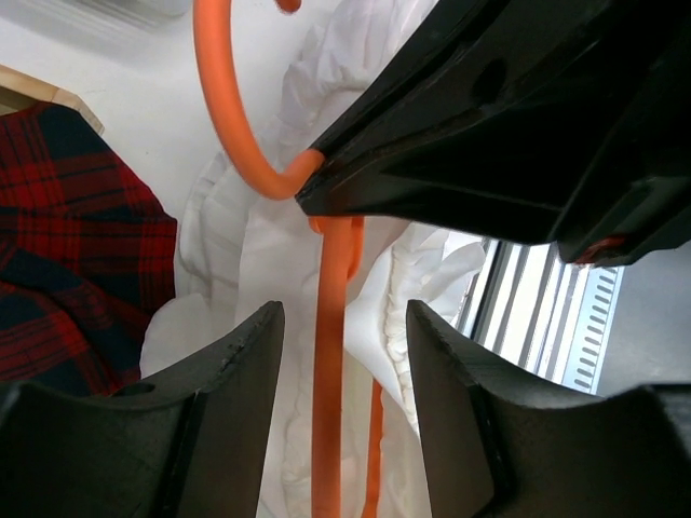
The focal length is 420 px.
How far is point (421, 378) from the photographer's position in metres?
0.126

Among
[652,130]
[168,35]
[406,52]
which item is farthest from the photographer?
[168,35]

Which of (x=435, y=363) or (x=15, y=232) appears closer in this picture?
(x=435, y=363)

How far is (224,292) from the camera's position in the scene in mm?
357

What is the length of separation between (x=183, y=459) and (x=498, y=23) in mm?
94

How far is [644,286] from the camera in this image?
17.66 inches

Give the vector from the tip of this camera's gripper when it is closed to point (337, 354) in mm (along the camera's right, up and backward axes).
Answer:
(-2, -16, -5)

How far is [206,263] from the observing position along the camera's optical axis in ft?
1.196

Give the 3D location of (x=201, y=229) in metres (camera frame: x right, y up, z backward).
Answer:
(-0.129, 0.029, -0.368)

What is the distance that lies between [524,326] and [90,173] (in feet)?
1.336

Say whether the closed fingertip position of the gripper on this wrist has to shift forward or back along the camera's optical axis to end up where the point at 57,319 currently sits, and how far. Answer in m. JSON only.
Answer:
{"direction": "forward", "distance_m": 0.127}

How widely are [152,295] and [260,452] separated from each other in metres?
0.273

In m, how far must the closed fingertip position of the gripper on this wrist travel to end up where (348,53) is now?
0.109

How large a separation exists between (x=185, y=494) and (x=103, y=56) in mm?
425

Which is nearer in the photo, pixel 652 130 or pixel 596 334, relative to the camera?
pixel 652 130

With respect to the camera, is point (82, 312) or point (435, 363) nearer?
point (435, 363)

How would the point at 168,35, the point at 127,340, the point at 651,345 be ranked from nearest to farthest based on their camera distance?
the point at 127,340 < the point at 168,35 < the point at 651,345

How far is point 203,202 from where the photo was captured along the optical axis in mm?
371

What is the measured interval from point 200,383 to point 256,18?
16.82 inches

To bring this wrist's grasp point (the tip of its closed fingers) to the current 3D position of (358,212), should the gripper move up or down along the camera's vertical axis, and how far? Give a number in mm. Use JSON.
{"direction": "up", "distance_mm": 34}

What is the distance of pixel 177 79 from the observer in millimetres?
385

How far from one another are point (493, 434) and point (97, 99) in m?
0.425

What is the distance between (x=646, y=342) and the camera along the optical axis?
0.439 meters

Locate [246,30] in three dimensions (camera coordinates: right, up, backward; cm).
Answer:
(-10.0, 22.5, -40.6)

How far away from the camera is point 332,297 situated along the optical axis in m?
0.155

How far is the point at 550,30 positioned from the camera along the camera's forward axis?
7.2 cm

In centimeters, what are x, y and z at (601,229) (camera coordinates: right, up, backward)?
(6.0, 0.8, -9.9)
